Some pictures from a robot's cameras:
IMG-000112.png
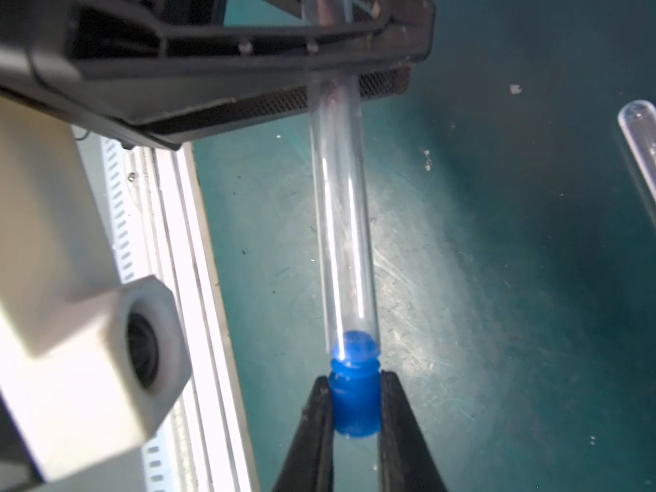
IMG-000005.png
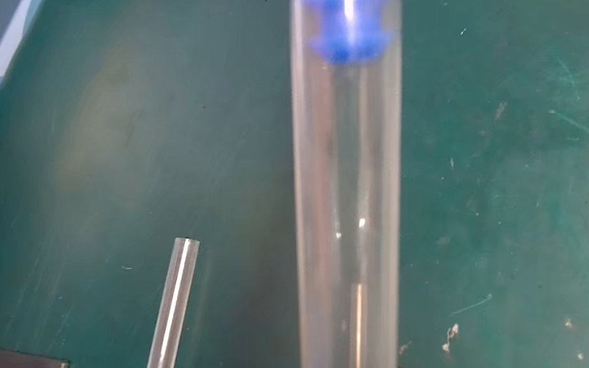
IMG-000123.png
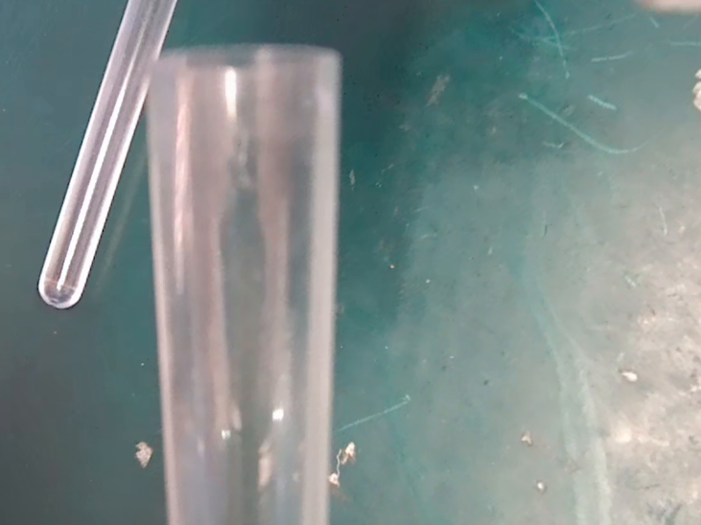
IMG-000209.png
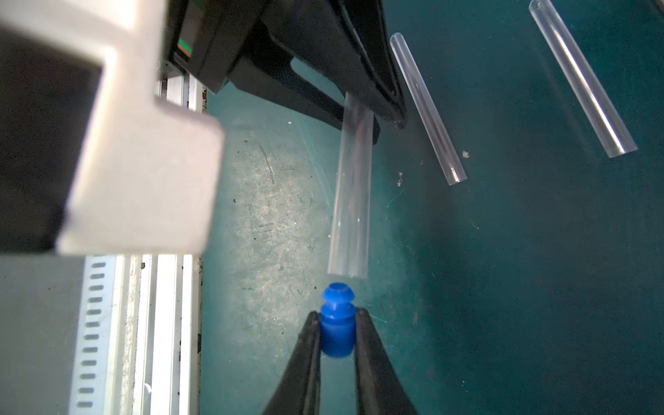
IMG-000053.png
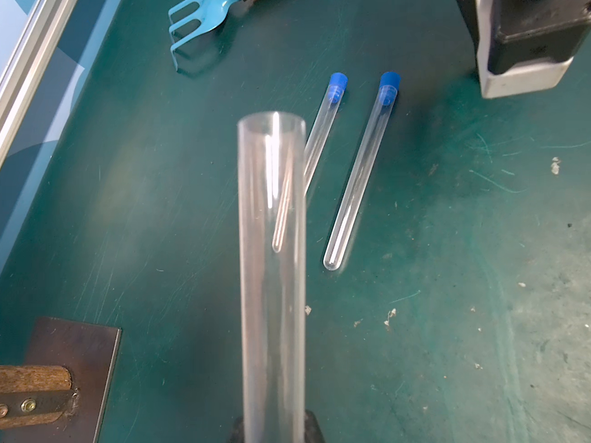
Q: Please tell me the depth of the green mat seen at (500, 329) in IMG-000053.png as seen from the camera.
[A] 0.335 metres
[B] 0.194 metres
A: B
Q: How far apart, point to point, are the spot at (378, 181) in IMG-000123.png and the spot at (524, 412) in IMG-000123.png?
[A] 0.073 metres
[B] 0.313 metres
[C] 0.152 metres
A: A
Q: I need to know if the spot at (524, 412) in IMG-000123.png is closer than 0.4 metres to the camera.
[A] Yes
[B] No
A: A
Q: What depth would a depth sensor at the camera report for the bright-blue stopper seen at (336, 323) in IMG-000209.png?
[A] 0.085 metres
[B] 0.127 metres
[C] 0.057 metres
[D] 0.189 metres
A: A
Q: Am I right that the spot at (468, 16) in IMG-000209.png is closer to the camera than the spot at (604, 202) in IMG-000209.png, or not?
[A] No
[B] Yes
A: A
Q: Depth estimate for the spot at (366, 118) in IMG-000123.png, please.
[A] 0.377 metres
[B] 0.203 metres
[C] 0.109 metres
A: B
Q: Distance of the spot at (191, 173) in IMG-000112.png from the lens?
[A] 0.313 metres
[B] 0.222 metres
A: A
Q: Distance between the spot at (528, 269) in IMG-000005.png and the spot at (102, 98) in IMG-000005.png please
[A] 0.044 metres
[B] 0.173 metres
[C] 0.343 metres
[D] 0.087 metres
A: C
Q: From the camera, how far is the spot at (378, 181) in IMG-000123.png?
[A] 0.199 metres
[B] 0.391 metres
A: A
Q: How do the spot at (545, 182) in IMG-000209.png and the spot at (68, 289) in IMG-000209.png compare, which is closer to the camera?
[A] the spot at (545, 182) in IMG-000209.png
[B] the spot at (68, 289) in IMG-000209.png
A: A
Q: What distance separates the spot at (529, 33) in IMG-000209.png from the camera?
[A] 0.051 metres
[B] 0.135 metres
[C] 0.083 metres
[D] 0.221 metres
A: D
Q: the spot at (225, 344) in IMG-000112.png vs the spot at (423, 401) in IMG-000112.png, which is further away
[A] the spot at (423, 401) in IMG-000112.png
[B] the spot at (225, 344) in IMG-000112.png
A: B
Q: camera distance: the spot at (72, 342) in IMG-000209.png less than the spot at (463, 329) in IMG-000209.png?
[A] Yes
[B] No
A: B
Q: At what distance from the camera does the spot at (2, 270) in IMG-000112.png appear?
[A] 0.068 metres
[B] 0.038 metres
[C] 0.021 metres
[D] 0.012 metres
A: A
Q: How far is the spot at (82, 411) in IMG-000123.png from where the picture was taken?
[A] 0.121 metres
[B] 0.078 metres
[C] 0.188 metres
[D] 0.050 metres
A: C
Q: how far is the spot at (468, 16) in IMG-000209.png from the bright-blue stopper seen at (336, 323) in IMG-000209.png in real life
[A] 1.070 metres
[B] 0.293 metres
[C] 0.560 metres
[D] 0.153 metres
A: B
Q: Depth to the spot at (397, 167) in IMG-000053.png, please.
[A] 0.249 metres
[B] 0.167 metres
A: A
